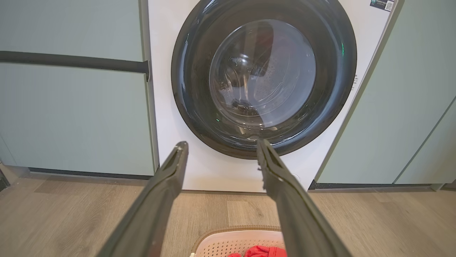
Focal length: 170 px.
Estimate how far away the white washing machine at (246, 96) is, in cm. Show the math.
Real size ≈ 59.4 cm
Edge pixels: (154, 96), (355, 96)
Size in the image = 355 - 154 = 201 px
Distance = focal length * real size / size in the image = 170 * 59.4 / 201 = 50.2 cm
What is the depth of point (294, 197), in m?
0.065
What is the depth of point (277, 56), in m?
0.470
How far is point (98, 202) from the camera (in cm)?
62.7
